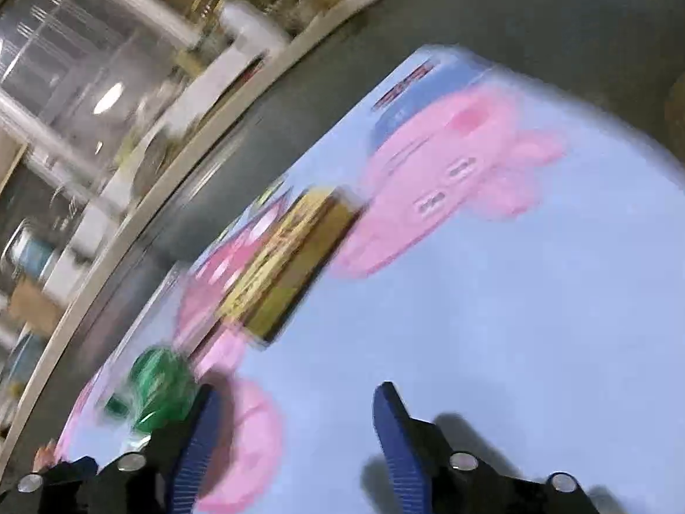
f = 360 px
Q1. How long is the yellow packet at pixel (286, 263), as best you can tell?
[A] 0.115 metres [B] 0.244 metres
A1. A

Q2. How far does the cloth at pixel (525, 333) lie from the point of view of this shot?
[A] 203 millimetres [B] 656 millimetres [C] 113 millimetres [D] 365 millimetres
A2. C

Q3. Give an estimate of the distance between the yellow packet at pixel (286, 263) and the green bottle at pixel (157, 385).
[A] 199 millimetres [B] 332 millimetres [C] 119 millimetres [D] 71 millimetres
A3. C

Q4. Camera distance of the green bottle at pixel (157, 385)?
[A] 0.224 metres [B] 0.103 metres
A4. A

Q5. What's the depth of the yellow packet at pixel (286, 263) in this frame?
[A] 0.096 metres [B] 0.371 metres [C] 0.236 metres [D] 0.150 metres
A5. C

